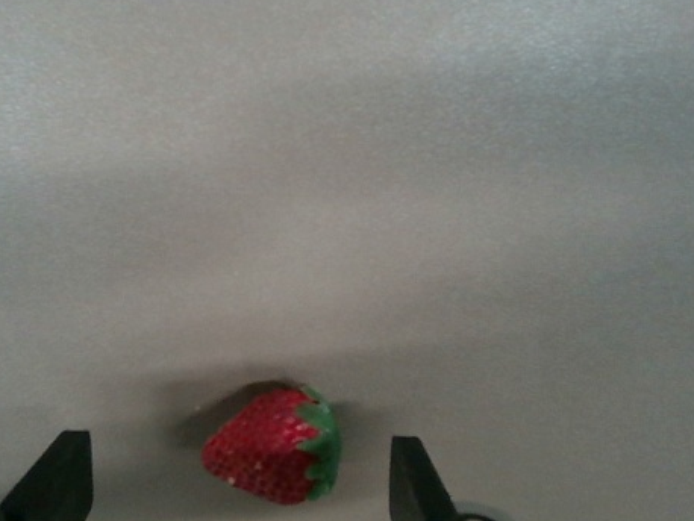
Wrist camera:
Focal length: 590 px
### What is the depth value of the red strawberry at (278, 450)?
148 millimeters

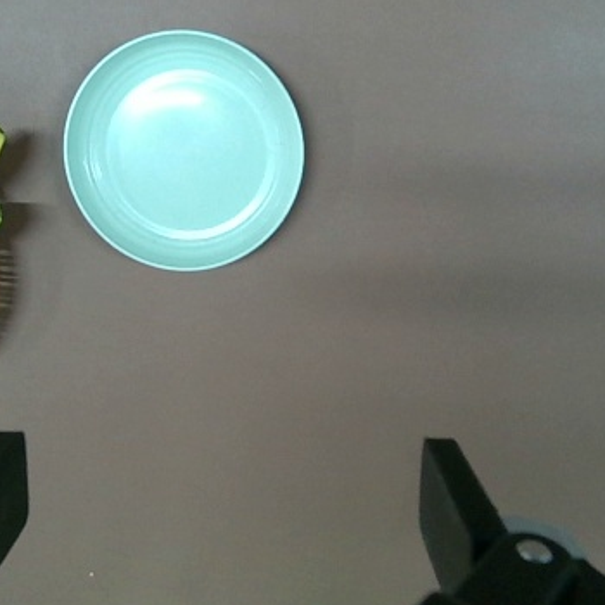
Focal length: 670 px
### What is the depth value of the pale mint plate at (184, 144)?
570 millimeters

